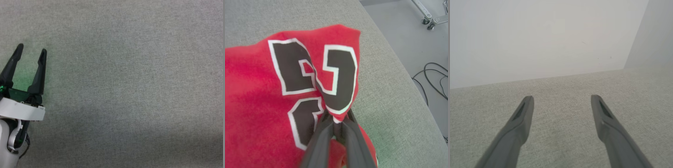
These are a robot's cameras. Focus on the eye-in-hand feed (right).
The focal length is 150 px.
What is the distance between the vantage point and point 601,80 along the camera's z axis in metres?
0.307

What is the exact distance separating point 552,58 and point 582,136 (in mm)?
351

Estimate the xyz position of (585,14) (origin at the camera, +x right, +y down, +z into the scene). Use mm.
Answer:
(76, -224, 455)

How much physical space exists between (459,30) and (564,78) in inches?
11.24

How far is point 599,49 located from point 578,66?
0.347 ft

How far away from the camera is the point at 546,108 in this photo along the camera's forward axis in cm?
21.9

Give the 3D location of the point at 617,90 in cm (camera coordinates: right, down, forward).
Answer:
(10.6, 1.2, 27.4)

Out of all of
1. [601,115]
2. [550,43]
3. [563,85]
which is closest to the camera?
[601,115]

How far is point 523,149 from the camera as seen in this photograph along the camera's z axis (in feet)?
0.528

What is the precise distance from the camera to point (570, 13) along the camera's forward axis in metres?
0.434

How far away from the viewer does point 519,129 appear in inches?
3.08

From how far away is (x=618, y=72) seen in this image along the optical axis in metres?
0.344

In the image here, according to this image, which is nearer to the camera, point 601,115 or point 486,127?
point 601,115

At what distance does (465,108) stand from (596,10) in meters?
0.454

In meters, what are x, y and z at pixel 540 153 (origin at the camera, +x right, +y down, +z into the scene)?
(-0.023, 0.074, 0.159)

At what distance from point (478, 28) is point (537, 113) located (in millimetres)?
294

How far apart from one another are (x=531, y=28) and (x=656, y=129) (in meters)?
0.377

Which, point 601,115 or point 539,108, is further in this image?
point 539,108

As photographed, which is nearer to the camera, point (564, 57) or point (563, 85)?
point (563, 85)

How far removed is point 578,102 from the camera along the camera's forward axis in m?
0.237

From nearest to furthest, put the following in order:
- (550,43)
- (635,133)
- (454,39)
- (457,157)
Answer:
(457,157), (635,133), (454,39), (550,43)

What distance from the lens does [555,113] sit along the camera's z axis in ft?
0.692

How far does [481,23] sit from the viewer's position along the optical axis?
0.353m
